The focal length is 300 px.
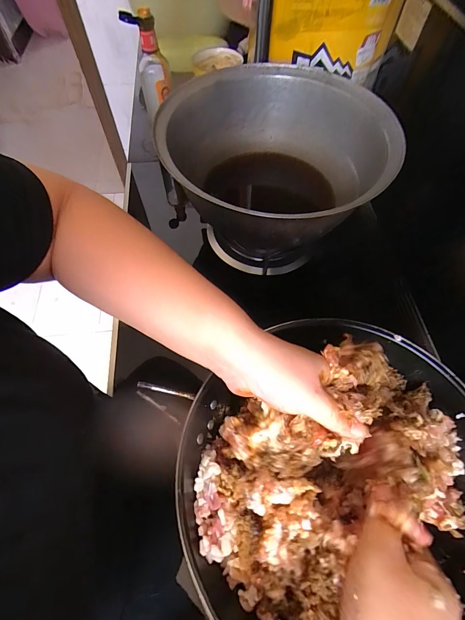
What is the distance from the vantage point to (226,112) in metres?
0.556

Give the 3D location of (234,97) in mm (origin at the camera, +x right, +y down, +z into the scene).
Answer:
(4, -382, 544)

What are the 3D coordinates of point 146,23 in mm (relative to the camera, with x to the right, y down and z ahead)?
(-153, -511, 541)

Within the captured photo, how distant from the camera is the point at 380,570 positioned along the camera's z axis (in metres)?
0.179

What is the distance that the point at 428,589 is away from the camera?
6.80 inches

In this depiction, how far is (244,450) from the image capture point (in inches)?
10.08

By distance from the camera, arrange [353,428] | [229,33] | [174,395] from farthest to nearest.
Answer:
1. [229,33]
2. [174,395]
3. [353,428]

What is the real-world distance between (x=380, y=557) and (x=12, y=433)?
0.234 metres

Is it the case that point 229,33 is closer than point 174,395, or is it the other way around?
point 174,395

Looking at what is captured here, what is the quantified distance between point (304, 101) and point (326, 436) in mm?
566

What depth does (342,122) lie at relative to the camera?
521 millimetres

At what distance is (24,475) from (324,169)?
61.2cm

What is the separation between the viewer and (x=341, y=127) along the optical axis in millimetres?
524

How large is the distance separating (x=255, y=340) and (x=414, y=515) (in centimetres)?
15.4

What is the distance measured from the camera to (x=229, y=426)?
0.280 m

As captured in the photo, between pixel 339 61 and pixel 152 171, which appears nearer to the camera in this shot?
pixel 339 61

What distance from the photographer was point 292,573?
9.10 inches

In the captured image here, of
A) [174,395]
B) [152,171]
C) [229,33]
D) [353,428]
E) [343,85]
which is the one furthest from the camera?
[229,33]

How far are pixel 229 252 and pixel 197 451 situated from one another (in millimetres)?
378

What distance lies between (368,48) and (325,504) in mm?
822

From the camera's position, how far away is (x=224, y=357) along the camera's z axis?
225mm

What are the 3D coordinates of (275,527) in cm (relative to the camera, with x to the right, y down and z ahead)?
(3.3, 16.7, 23.2)

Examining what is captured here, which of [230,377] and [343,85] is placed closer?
[230,377]
